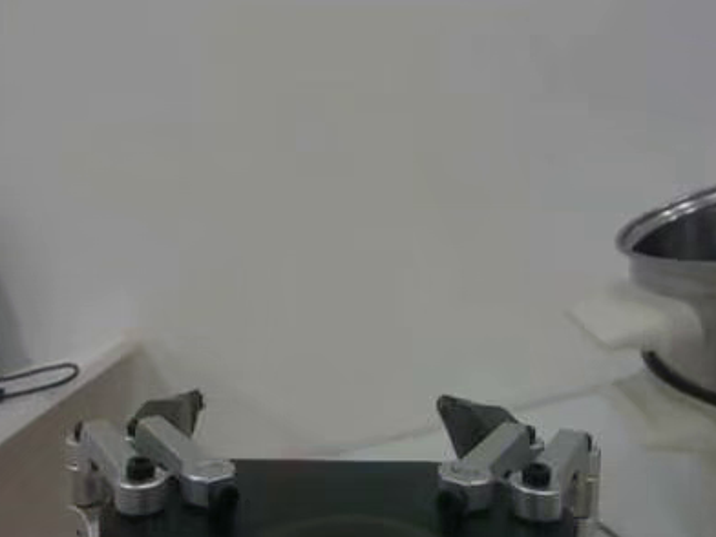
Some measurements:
If I drew a straight line from the spot at pixel (189, 106) to the spot at pixel (380, 397), how long would it be in inches? Answer in JSON.
Answer: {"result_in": 16.0}
Distance of the spot at pixel (632, 468) from the lens in inches? Answer in JSON.
Answer: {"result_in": 21.7}
What distance is the spot at pixel (114, 406) from the camera at in inches? Answer in JSON.
Answer: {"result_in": 29.1}
Roughly how far is the spot at pixel (209, 66) from the spot at pixel (114, 406) in the actual scene in inches? Answer in JSON.
Answer: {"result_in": 17.1}
